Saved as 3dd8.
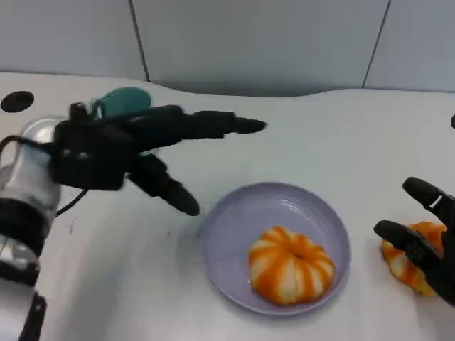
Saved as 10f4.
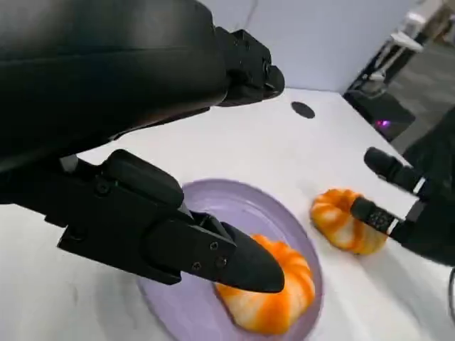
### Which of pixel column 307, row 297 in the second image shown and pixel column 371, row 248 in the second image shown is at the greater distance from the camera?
pixel column 371, row 248 in the second image shown

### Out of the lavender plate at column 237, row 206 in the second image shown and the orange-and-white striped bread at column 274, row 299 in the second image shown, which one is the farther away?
the lavender plate

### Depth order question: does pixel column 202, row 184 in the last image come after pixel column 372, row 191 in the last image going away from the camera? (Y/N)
N

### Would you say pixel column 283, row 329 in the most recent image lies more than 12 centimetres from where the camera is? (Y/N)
Y

